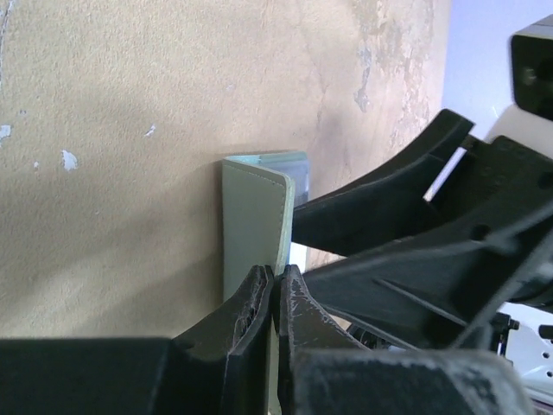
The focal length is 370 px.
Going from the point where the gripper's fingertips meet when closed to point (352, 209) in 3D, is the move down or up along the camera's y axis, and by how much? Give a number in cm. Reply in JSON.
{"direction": "up", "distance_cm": 2.5}

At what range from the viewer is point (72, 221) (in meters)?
0.143

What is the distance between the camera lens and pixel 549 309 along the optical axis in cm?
20.5

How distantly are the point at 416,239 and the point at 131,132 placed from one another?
0.418ft

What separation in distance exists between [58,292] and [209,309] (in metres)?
0.089

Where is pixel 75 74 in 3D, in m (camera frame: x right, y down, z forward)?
(-0.071, -0.047, 0.135)

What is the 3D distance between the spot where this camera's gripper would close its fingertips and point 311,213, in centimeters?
5.8

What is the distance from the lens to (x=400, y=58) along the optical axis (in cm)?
41.5

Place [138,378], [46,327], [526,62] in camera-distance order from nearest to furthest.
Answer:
[138,378]
[46,327]
[526,62]

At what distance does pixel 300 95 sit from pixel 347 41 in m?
0.085

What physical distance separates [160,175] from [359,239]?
0.372ft

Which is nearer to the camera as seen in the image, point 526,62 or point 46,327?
point 46,327

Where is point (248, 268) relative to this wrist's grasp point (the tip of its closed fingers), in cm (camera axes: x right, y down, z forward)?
(-1.4, 0.3, 3.1)

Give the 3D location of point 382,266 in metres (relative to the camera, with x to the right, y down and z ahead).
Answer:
(0.045, 0.025, 0.155)

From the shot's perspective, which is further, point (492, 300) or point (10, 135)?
point (492, 300)

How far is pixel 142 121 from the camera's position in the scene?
0.525ft

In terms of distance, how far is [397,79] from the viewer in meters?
0.415

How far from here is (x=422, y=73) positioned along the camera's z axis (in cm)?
49.6

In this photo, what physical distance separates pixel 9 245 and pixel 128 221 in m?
0.044

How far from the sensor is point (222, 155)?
20.3cm

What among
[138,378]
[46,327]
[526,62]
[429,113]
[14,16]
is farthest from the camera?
[429,113]

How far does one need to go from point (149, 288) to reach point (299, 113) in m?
0.152

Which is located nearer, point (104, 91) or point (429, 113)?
point (104, 91)

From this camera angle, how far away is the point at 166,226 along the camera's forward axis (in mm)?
179

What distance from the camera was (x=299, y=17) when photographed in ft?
0.791

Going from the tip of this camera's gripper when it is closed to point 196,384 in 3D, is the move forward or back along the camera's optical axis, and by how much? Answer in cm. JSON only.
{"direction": "back", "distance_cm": 10.6}

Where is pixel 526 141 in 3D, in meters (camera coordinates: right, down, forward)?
(0.126, -0.033, 0.178)
